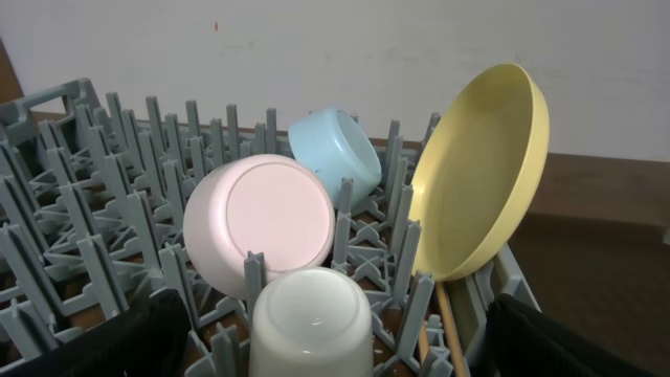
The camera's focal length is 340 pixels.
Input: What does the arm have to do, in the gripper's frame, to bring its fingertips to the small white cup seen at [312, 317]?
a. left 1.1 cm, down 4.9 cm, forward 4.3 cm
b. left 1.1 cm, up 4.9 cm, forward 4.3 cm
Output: a
